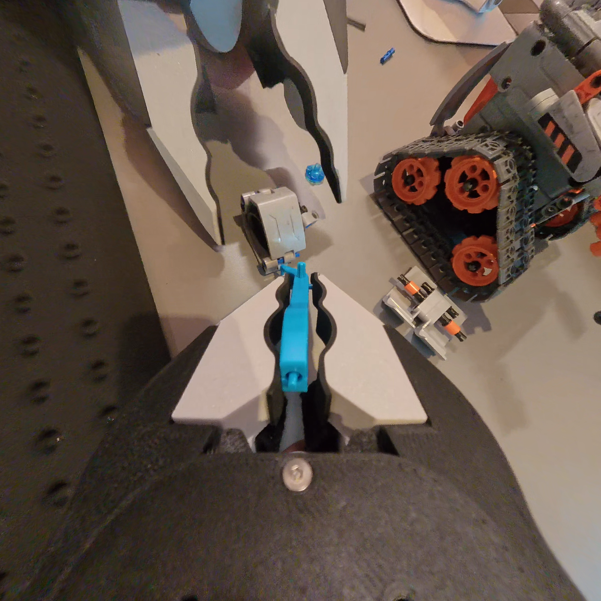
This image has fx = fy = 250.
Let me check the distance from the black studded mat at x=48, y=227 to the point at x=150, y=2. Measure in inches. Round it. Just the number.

4

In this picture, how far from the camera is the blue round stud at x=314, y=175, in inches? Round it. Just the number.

8

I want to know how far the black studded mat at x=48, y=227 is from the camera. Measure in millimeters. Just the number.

133

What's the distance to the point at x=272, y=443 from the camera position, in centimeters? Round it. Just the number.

14

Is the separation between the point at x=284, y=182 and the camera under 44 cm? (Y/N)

Y.

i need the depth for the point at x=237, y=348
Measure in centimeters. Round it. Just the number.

8

